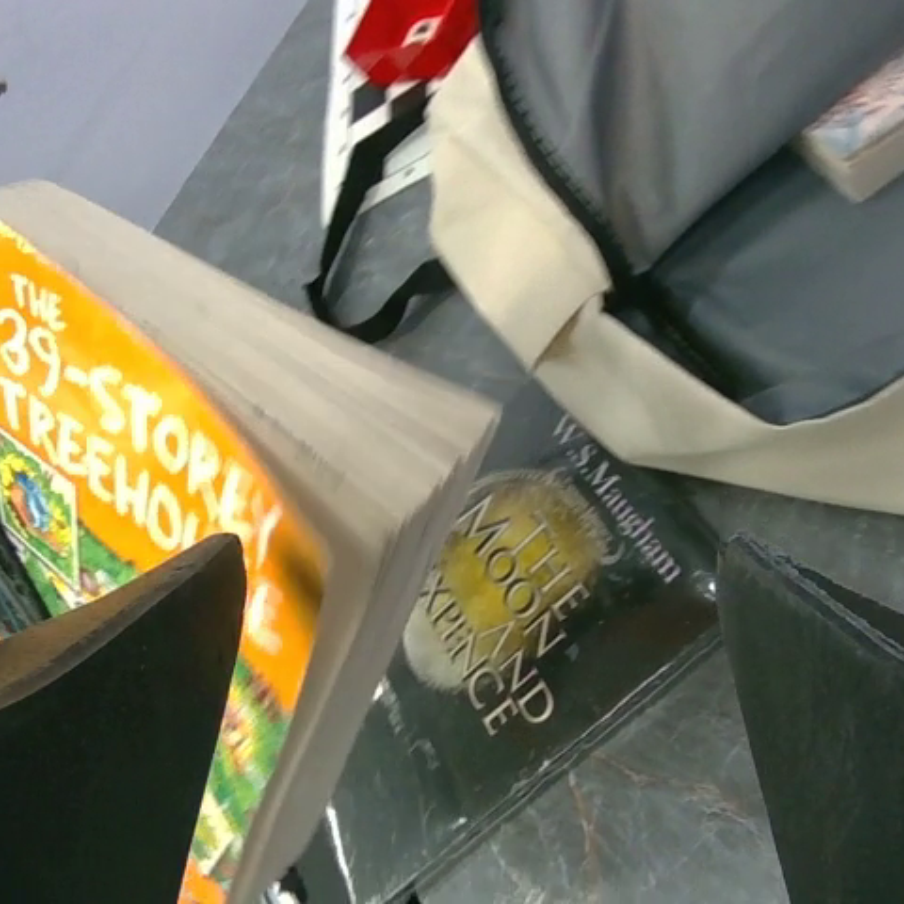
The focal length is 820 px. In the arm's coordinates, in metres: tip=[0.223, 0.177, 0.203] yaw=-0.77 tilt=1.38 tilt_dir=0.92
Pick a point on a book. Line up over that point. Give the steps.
Book: pixel (191, 419)
Spot straight below the gripper: (773, 697)
Gap right in the picture: about -0.050 m
Gap up in the picture: about 0.028 m
Picture right, in the arm's axes = (cos(yaw), sin(yaw)) = (cos(-0.77), sin(-0.77)) = (0.718, -0.696)
Picture up, in the arm's axes = (-sin(yaw), cos(yaw)) = (0.696, 0.718)
Move = gap right * picture right + gap up * picture up = -0.050 * (0.718, -0.696) + 0.028 * (0.696, 0.718) = (-0.016, 0.055) m
New position = tip + move = (0.223, 0.177) + (-0.016, 0.055) = (0.207, 0.232) m
Distance to move = sqrt((-0.016)^2 + 0.055^2) = 0.057 m
Already lined up (within 0.02 m)? 0.057 >= 0.02, so no
